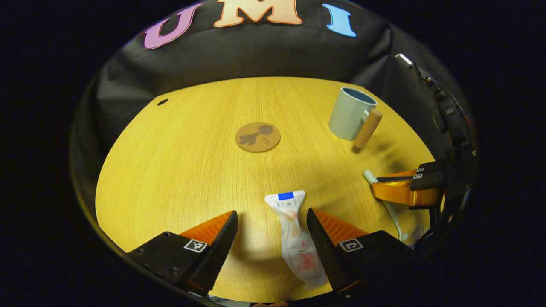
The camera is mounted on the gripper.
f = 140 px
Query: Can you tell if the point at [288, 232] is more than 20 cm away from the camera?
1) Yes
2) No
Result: 2) No
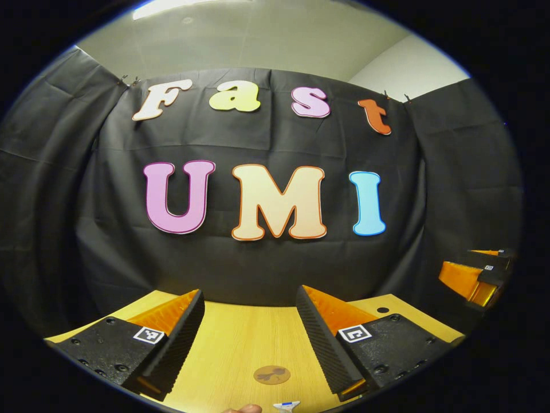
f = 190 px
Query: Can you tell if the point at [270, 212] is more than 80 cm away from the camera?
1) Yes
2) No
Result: 2) No
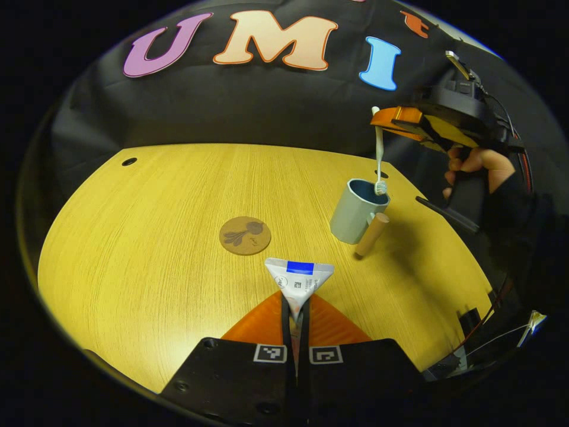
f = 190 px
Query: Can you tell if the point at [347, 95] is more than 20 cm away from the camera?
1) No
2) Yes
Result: 2) Yes
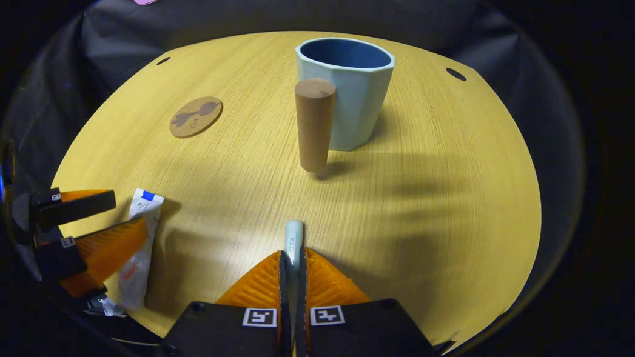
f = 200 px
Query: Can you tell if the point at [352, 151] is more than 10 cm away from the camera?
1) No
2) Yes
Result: 2) Yes
